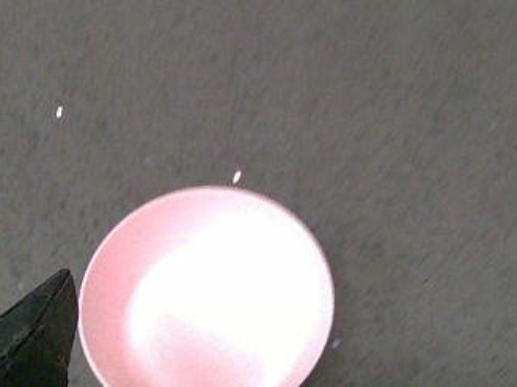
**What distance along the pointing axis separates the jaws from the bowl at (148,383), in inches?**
approximately 5.2 in

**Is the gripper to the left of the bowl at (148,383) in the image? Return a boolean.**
false

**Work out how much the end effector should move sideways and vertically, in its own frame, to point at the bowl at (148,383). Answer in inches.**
left 2.8 in and down 7.4 in

